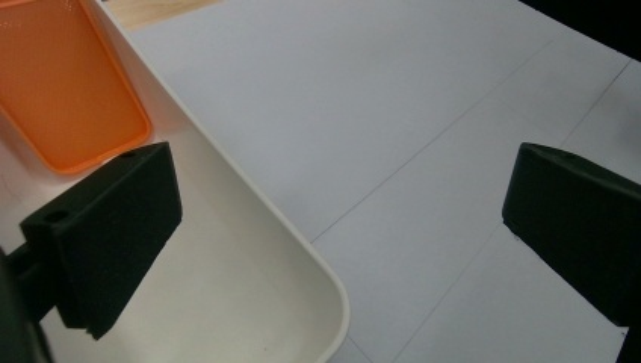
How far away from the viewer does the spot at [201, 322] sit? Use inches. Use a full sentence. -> The spot at [201, 322] lies at roughly 7.9 inches from the camera.
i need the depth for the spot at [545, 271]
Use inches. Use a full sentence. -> The spot at [545, 271] appears at a camera distance of 10.1 inches.
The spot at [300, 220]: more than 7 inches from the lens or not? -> Yes.
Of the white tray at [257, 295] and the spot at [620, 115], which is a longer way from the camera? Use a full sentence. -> Checking the white tray at [257, 295] against the spot at [620, 115], the farther from the camera turns out to be the spot at [620, 115].
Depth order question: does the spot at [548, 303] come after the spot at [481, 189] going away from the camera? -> No.
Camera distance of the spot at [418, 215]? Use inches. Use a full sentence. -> In this image, the depth of the spot at [418, 215] is roughly 10.6 inches.
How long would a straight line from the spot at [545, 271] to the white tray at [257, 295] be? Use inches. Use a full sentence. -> The vector from the spot at [545, 271] to the white tray at [257, 295] has a length of 8.8 inches.
